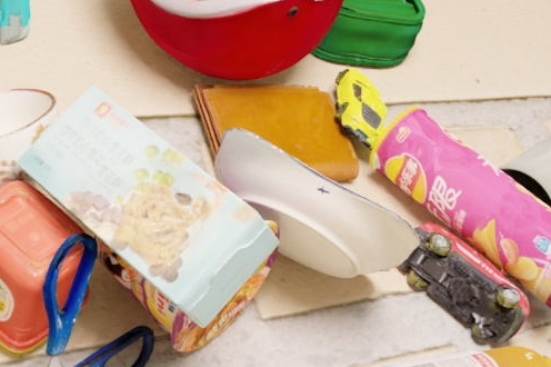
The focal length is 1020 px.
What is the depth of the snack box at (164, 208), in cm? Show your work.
Edge pixels: (53, 121), (243, 286)
Physical size ≈ 16.5 cm
Size in pixels = √((243 − 53)² + (286 − 121)²) = 252 px
Depth = focal length × physical size ÷ size in pixels = 1020 × 16.5 ÷ 252 = 66.8 cm
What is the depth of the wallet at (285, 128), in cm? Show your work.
Edge pixels: (195, 107), (352, 143)
Physical size ≈ 14.3 cm
Size in pixels = √((352 − 195)² + (143 − 107)²) = 161 px
Depth = focal length × physical size ÷ size in pixels = 1020 × 14.3 ÷ 161 = 90.6 cm
